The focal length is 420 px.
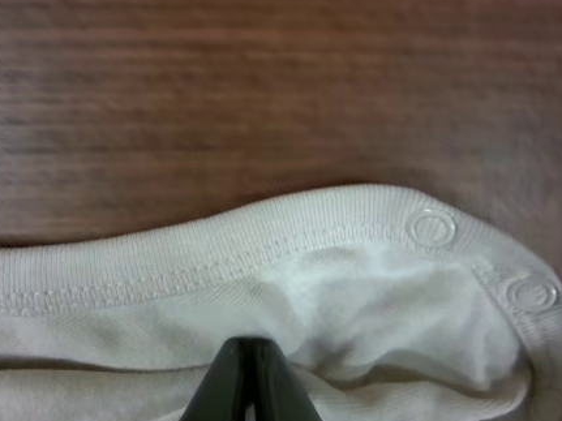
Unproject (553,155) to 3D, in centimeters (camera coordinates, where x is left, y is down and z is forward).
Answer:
(-6.3, -1.3, 10.0)

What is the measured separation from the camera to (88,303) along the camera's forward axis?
3.57 inches

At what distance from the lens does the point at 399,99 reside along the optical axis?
94 millimetres

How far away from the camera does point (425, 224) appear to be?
0.311 ft

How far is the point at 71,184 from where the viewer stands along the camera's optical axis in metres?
0.09

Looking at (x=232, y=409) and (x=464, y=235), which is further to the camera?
(x=464, y=235)

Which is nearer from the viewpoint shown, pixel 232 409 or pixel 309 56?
pixel 232 409

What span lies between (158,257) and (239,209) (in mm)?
20

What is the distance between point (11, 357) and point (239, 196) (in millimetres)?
64

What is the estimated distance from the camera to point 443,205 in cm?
9.6

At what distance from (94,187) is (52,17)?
0.116ft

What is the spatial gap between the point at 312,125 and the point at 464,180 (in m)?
0.04

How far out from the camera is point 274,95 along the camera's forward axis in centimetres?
9.0

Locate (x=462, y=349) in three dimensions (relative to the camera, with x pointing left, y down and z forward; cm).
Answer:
(-4.3, 3.3, 10.4)

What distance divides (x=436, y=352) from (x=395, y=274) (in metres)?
0.02

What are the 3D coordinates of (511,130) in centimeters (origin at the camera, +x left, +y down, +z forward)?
(-5.2, -1.8, 9.8)

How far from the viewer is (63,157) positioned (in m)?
0.09

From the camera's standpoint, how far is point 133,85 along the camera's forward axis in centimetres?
8.7

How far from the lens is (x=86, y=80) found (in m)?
0.09

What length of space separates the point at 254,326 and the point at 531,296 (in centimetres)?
6.5

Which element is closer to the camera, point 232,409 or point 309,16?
point 232,409
